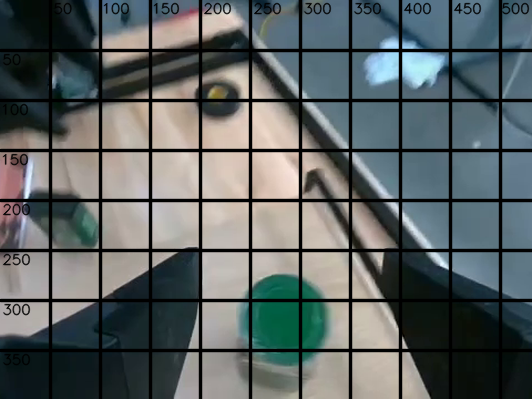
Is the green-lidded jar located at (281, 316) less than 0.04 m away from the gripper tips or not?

No

